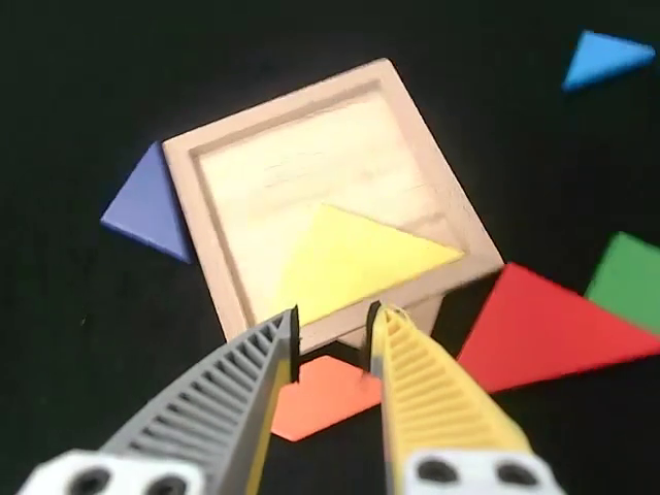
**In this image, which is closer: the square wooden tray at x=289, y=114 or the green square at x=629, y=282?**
green square

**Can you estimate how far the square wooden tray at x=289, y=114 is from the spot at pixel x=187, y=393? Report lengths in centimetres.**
17.3

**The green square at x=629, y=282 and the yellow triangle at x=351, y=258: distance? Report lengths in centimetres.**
11.5

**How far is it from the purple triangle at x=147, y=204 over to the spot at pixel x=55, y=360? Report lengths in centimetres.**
7.9

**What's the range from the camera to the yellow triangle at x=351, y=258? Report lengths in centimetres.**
21.1

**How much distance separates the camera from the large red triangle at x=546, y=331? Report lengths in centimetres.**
19.0

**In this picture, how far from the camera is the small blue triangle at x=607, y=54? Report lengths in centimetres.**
22.9

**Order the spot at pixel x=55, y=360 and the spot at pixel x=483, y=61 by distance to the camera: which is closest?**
spot at pixel x=55, y=360

